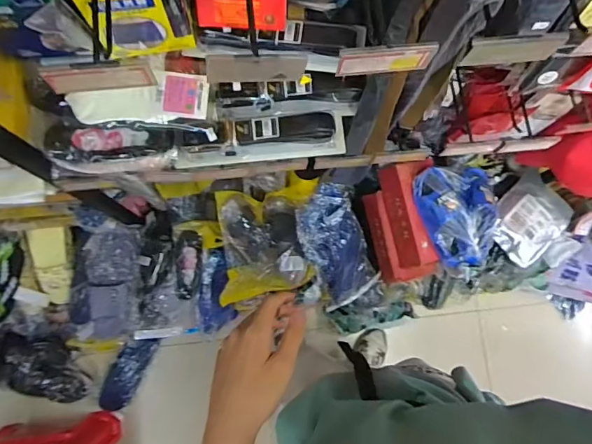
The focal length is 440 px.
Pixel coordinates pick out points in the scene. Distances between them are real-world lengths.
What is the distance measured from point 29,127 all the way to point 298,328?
2.013 feet

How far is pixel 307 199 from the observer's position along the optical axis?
4.188 feet

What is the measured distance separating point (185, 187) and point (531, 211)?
3.145 ft

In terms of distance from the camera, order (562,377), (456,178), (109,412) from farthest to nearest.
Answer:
1. (562,377)
2. (109,412)
3. (456,178)

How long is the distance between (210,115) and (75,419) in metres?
1.24

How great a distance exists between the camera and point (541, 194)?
51.40 inches

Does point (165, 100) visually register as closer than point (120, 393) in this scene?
Yes

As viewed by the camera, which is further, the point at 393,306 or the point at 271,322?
the point at 393,306

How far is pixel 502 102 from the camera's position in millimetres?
904

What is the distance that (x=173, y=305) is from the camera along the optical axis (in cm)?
132.8

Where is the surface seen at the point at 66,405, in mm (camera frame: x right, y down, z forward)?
(-745, 597, 1443)

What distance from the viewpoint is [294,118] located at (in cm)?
74.8

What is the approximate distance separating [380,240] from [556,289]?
75.3cm

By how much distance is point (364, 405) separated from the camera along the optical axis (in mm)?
516

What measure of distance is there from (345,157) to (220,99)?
241 mm

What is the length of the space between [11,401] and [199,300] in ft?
2.33

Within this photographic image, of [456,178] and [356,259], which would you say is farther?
[356,259]

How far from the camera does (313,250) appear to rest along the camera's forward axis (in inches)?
49.92

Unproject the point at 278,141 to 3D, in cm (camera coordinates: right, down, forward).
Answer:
(-3.0, -13.6, 75.4)

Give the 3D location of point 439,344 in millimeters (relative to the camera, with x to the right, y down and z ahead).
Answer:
(544, 467, 1689)

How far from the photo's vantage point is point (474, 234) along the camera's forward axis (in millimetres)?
1130

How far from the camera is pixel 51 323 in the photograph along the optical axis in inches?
54.73

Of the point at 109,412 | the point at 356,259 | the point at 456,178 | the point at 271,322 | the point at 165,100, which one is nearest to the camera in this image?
the point at 271,322
